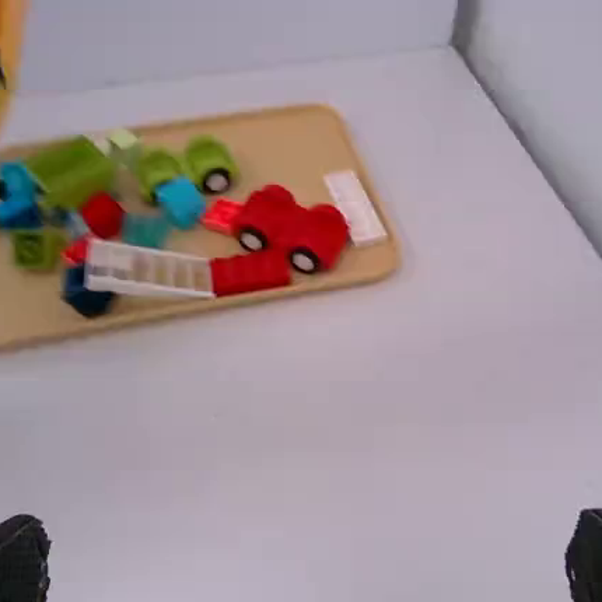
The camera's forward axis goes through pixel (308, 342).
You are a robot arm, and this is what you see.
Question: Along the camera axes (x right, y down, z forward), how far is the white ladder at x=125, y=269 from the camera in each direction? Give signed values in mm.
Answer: (-147, -59, 440)

